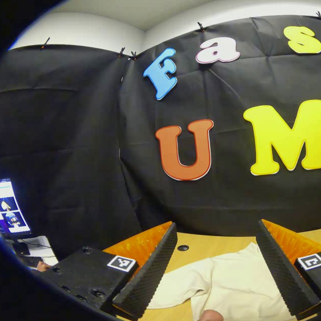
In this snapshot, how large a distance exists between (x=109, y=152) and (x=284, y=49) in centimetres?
104.3

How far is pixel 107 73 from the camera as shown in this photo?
0.88m

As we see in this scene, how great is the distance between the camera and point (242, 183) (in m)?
0.54

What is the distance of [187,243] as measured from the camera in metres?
0.64

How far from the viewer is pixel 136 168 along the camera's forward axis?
865 mm

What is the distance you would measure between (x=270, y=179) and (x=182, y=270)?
1.590 ft

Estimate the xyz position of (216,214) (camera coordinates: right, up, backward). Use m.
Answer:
(0.224, -0.267, -0.627)

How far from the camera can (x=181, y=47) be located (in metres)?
0.71

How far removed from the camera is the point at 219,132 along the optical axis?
587mm

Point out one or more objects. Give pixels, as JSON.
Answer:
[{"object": "garment", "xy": [230, 284]}, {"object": "lit monitor", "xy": [5, 208]}]

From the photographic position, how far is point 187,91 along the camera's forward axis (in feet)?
2.25

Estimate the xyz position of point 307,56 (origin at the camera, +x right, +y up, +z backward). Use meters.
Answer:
(0.538, 0.510, -0.318)

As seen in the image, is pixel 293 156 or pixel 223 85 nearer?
pixel 293 156

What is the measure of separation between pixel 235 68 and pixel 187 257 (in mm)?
905

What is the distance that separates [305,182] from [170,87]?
0.77 metres

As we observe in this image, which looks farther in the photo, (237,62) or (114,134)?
(114,134)

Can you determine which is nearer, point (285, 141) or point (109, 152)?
point (285, 141)

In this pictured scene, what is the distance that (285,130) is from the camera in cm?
41.2
